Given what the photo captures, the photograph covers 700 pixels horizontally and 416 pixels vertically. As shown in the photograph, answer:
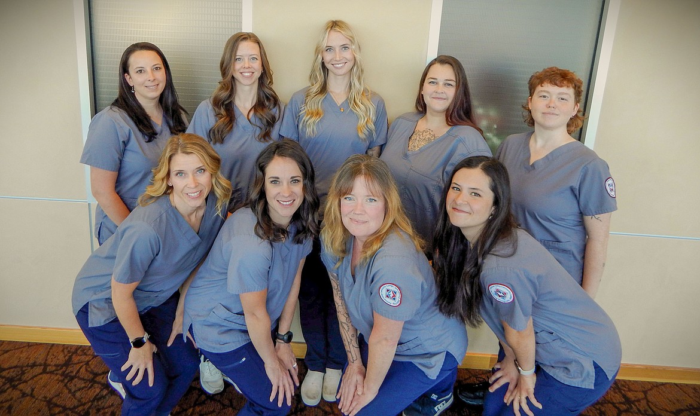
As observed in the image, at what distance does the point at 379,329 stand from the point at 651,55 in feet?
6.34

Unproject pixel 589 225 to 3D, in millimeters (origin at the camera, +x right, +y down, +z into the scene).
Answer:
(956, 70, 1748)

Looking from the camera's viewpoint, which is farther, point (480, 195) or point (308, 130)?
point (308, 130)

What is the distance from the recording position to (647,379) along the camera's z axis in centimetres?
254

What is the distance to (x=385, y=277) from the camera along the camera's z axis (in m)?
1.48

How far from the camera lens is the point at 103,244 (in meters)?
1.76

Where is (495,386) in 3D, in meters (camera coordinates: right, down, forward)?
(0.58, 0.71, 1.74)

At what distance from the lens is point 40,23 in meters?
2.21

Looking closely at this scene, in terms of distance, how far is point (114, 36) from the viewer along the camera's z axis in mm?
2254

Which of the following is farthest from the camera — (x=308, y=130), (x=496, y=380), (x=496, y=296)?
(x=308, y=130)

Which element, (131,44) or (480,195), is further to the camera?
(131,44)

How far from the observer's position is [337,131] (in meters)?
2.08

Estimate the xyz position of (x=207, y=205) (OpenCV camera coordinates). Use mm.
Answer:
(-590, -9, 1817)

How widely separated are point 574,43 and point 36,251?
3132mm

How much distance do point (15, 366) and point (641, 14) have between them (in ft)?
12.0

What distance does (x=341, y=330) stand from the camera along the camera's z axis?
6.08ft

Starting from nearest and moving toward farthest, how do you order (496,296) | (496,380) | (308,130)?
(496,296)
(496,380)
(308,130)

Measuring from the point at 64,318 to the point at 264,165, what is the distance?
183cm

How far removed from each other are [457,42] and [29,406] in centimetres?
268

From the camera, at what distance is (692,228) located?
237cm

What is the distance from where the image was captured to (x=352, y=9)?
2.17 metres

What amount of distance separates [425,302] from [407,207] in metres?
0.56
